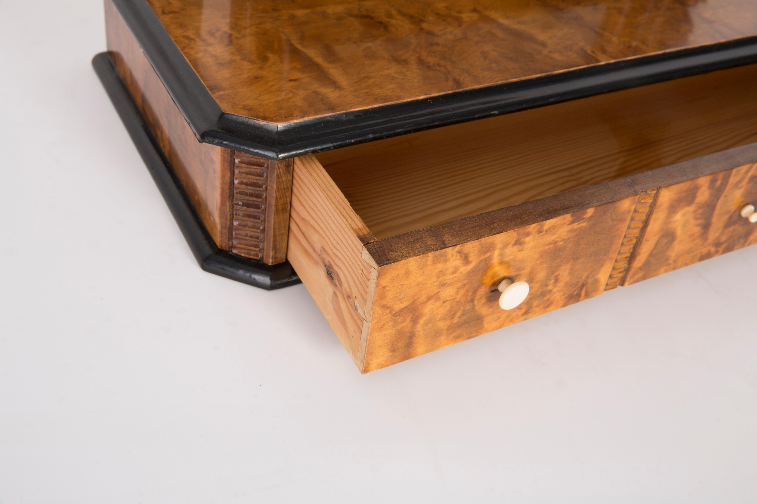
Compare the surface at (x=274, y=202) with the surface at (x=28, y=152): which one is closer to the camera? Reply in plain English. That's the surface at (x=274, y=202).
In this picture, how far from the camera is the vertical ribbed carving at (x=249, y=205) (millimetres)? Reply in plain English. 618 millimetres, roughly.
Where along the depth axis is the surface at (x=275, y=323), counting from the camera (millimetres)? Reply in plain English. Looks like 629 millimetres.
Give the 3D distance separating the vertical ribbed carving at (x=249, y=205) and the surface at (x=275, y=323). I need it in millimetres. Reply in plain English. Around 73 millimetres, point to point.
